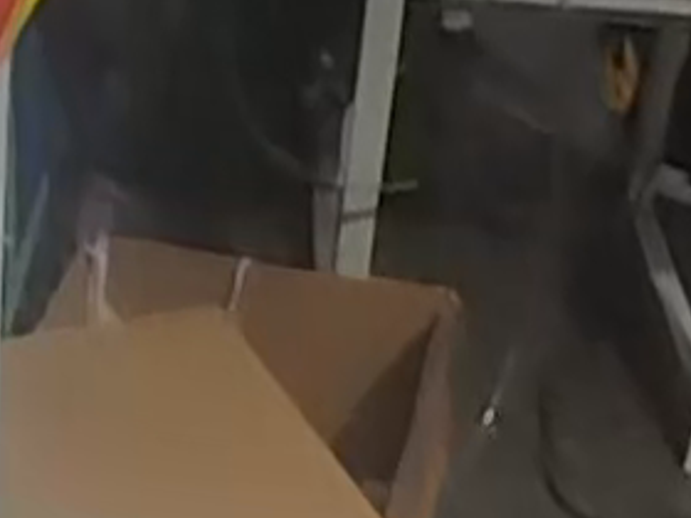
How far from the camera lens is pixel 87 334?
47.76 inches

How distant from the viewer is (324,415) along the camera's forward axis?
4.892 feet

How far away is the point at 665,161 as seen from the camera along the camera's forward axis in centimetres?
248.4

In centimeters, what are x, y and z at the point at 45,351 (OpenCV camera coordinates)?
(-21.6, 6.7, 120.8)

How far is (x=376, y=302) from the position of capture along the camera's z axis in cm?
142.7

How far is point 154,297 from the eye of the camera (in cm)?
149.9

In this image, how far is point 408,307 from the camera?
4.714 ft

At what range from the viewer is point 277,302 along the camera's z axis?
1.411m

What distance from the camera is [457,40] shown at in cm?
244.8

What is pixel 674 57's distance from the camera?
208.3 cm
